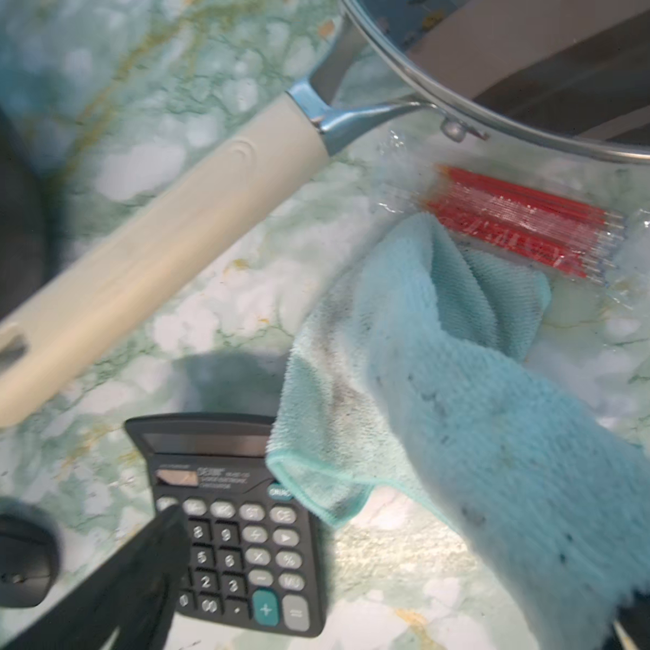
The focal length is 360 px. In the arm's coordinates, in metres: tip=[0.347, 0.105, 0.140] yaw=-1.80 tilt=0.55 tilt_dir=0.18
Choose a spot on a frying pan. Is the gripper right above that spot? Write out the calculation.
Frying pan: at (12, 371)
Spot straight below the gripper: (408, 414)
Gap right in the picture ≈ -0.138 m
Gap up in the picture ≈ 0.032 m
Picture right, in the arm's axes = (cos(yaw), sin(yaw)) = (cos(-1.80), sin(-1.80)) = (-0.227, -0.974)
Picture up, in the arm's axes = (-sin(yaw), cos(yaw)) = (0.974, -0.227)
Move = gap right * picture right + gap up * picture up = -0.138 * (-0.227, -0.974) + 0.032 * (0.974, -0.227) = (0.062, 0.127) m
Target = tip + move = (0.347, 0.105) + (0.062, 0.127) = (0.409, 0.232) m
Distance to move = sqrt(0.062^2 + 0.127^2) = 0.141 m
Lined up (within 0.02 m)? 0.141 >= 0.02, so no
